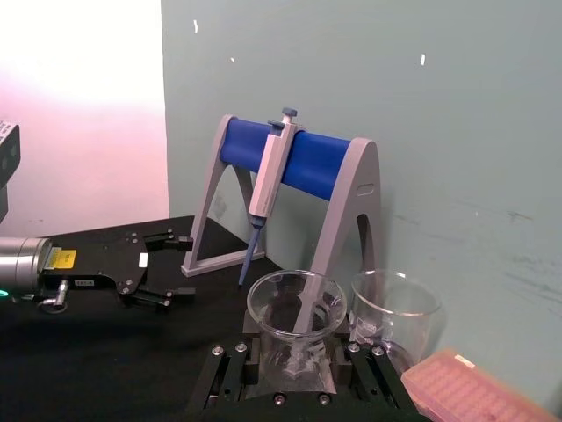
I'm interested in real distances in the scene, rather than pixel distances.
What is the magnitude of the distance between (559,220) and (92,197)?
107.1 centimetres

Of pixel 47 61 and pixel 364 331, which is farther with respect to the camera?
pixel 47 61

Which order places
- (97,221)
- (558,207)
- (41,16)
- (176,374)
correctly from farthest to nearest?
(97,221) → (41,16) → (176,374) → (558,207)

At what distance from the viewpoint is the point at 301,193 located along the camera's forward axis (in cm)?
59.2

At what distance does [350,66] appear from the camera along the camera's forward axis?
1.524ft

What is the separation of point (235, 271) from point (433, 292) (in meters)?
0.36

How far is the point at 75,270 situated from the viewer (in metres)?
0.35

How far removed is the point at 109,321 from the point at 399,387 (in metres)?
0.45

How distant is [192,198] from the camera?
975 mm

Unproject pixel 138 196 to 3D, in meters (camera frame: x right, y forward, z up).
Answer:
(-0.442, 1.086, 0.046)

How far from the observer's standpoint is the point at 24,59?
831mm

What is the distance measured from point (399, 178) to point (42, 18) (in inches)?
36.38

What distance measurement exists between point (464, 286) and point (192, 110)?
74.8 cm

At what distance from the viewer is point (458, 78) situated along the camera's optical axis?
1.163 feet

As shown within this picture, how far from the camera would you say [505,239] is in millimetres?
341

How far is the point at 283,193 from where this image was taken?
0.63m

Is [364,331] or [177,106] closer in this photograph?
[364,331]

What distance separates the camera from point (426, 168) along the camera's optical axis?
1.307 ft

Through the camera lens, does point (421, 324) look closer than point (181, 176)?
Yes

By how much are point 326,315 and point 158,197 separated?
3.417 feet

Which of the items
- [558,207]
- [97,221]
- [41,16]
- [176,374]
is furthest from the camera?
[97,221]

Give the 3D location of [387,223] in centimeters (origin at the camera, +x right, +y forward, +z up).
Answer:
(14.3, 45.3, -1.6)

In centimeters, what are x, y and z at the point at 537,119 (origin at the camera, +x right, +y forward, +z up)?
(23.1, 30.5, 8.2)
